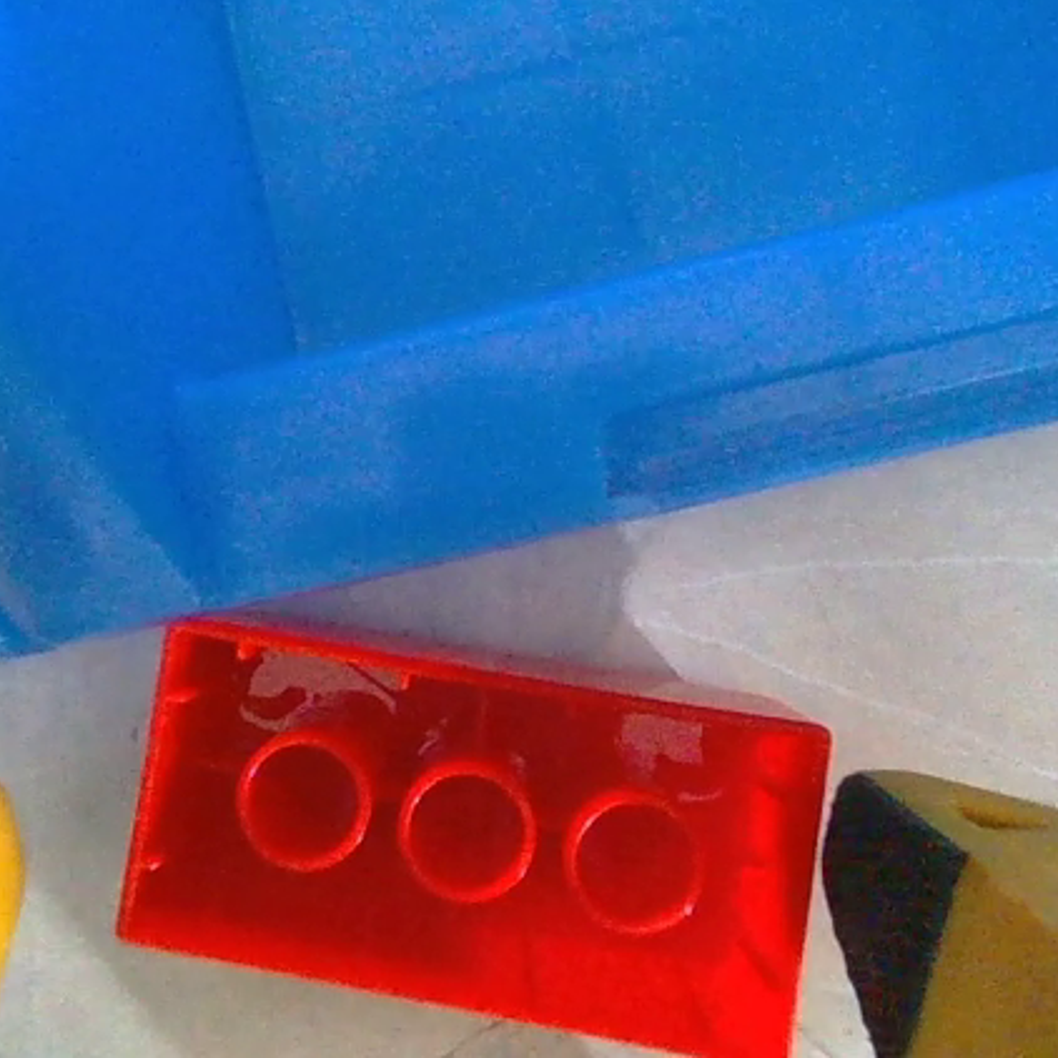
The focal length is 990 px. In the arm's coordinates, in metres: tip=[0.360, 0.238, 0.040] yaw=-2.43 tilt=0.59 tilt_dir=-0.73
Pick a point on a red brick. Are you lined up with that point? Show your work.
Red brick: pixel (472, 833)
Going straight down, the gripper lands at: (427, 824)
Error right in the picture ≈ 0.004 m
Error up in the picture ≈ -0.001 m
Picture right, in the arm's axes = (cos(yaw), sin(yaw)) = (cos(-2.43), sin(-2.43)) = (-0.757, -0.653)
Picture up, in the arm's axes = (-sin(yaw), cos(yaw)) = (0.653, -0.757)
Move = error right × picture right + error up × picture up = 0.004 × (-0.757, -0.653) + (-0.001) × (0.653, -0.757) = (-0.004, -0.002) m
New position = tip + move = (0.360, 0.238) + (-0.004, -0.002) = (0.356, 0.236) m
Length of the move = √((-0.004)² + (-0.002)²) = 0.004 m
Lined up (within 0.02 m)? 0.004 < 0.02, so yes
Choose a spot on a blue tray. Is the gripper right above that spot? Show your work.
Blue tray: pixel (372, 457)
Going straight down, the gripper lands at: (427, 824)
Error right in the picture ≈ 0.000 m
Error up in the picture ≈ 0.030 m
Picture right, in the arm's axes = (cos(yaw), sin(yaw)) = (cos(-2.43), sin(-2.43)) = (-0.757, -0.653)
Picture up, in the arm's axes = (-sin(yaw), cos(yaw)) = (0.653, -0.757)
Move = error right × picture right + error up × picture up = 0.000 × (-0.757, -0.653) + 0.030 × (0.653, -0.757) = (0.020, -0.023) m
New position = tip + move = (0.360, 0.238) + (0.020, -0.023) = (0.380, 0.215) m
Length of the move = √(0.020² + (-0.023)²) = 0.030 m
Lined up (within 0.02 m)? 0.030 ≥ 0.02, so no
